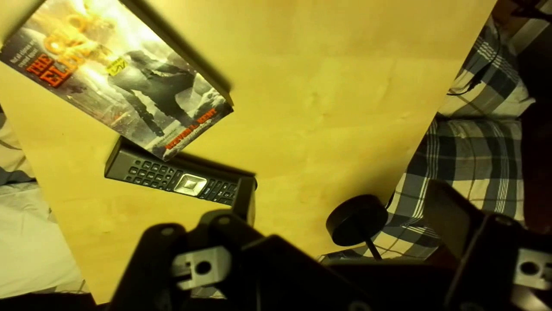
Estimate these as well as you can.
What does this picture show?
A wrist or gripper camera view of a light wooden tabletop holding a book, a black remote control and a round black object.
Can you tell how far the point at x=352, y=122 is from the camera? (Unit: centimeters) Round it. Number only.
46
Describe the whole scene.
A pale wooden surface under yellowish light fills most of the view, with a colourful paperback and a black remote on the left and a round black object near the right edge. Plaid fabric in dark and white checks lies beyond the table on the right, and pale fabric shows at the lower left. Dark gripper parts are visible along the bottom.
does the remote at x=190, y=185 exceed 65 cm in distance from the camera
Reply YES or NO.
NO
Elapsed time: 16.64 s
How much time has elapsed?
16.64 seconds have elapsed.
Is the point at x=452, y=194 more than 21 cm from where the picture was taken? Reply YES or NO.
NO
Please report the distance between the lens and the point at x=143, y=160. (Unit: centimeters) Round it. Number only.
36
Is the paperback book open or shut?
Shut, lying flat
